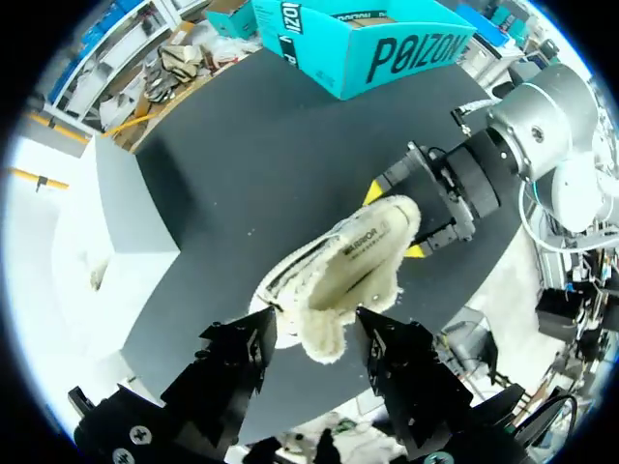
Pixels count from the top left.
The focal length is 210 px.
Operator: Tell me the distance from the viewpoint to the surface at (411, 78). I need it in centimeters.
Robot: 29 centimeters
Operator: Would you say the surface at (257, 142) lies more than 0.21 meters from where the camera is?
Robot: yes
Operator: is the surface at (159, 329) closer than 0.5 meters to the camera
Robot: yes
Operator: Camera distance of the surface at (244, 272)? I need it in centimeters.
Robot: 28 centimeters
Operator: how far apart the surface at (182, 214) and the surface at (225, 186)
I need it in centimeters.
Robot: 9 centimeters
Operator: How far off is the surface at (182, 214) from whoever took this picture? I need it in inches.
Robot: 11 inches
